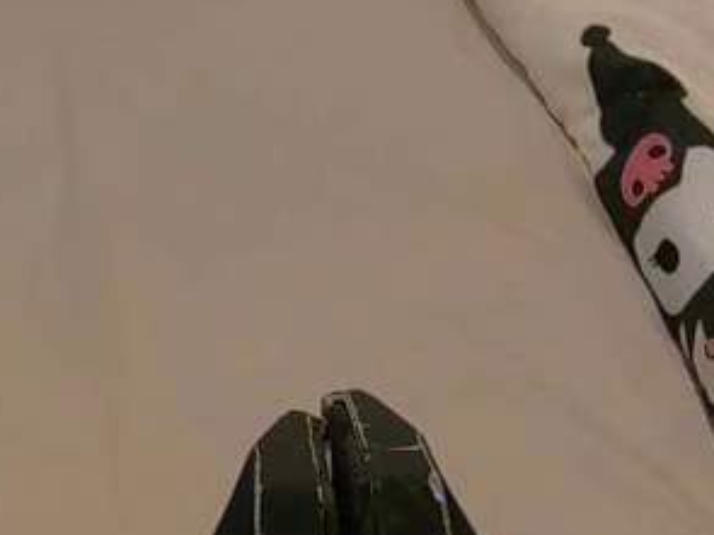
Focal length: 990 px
[request] Distance of pixel 56,177 from camera < 300 millimetres? Return a boolean.
[reply] false
[request] Nearer to camera: pixel 274,209, or pixel 703,332? Tell me briefly.
[reply] Between pixel 274,209 and pixel 703,332, the one closer to the camera is pixel 703,332.
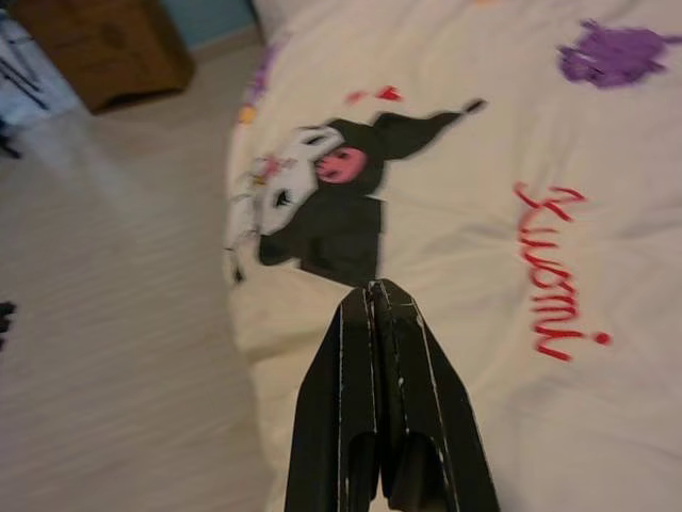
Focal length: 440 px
[request] Distance of pixel 535,95 from camera < 670 millimetres? Return a boolean.
[reply] true
[request] Nearer to camera: pixel 422,364, or pixel 297,304? Tell me briefly.
[reply] Between pixel 422,364 and pixel 297,304, the one closer to the camera is pixel 422,364.
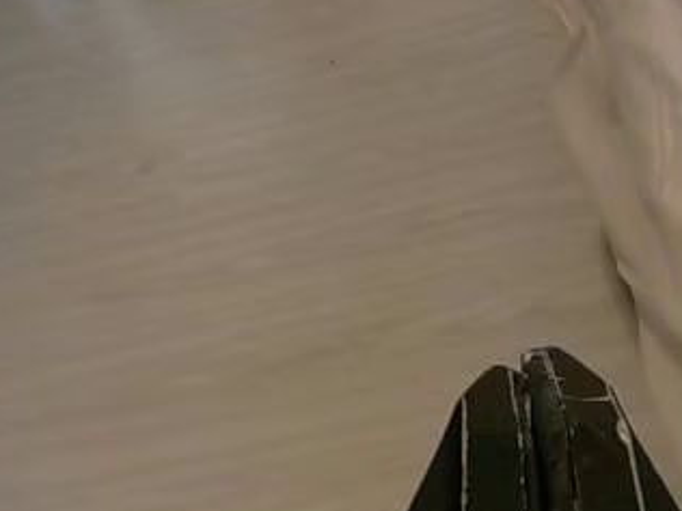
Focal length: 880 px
[request] Distance of pixel 5,503 from camera < 500 millimetres? Return a boolean.
[reply] false
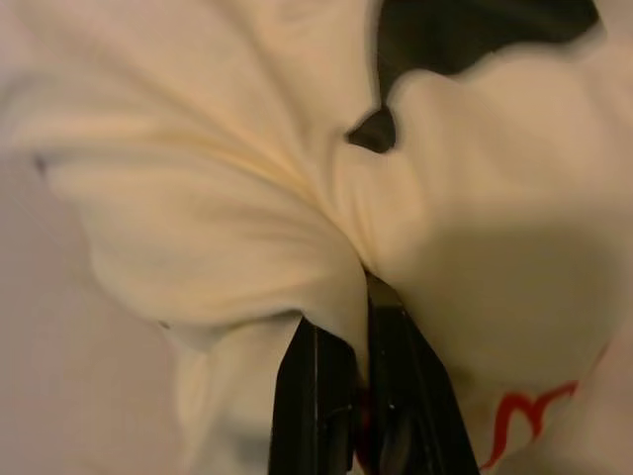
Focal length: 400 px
[request] Distance of pixel 279,236 from camera < 42 millimetres? Return a boolean.
[reply] false
